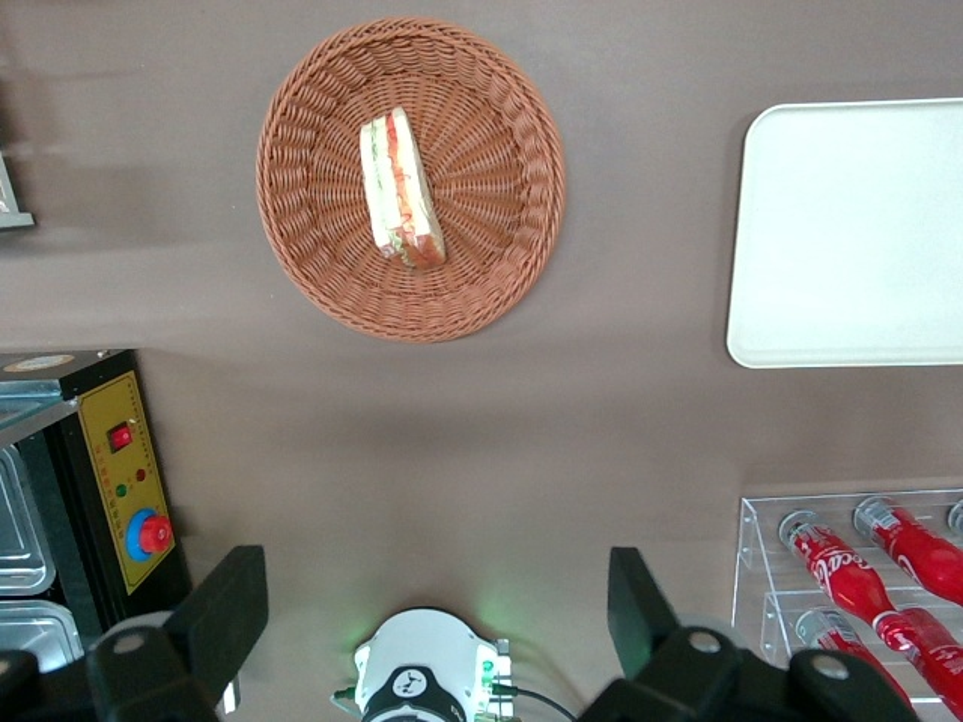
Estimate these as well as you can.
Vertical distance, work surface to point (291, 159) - 25 mm.
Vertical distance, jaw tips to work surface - 484 mm.
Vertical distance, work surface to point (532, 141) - 35 mm.
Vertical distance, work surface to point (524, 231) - 24 mm.
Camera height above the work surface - 625 mm.
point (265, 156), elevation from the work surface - 51 mm.
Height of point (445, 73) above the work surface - 17 mm.
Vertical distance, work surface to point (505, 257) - 19 mm.
